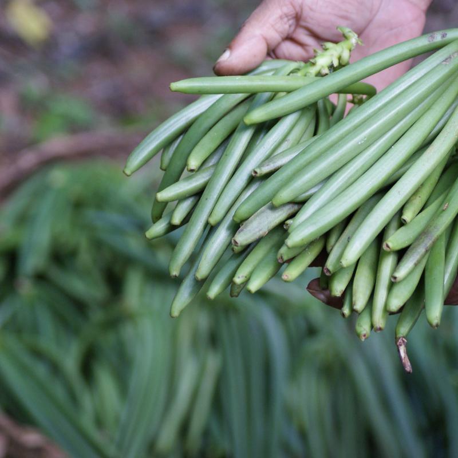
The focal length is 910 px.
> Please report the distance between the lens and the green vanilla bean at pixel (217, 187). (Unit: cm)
About 52.5 cm
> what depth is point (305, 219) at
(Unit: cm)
About 48.9 cm
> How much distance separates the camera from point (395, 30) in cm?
About 72.8 cm
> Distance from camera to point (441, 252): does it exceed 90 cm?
Nope
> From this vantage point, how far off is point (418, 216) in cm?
About 50.3 cm
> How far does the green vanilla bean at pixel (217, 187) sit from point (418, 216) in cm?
About 11.4 cm
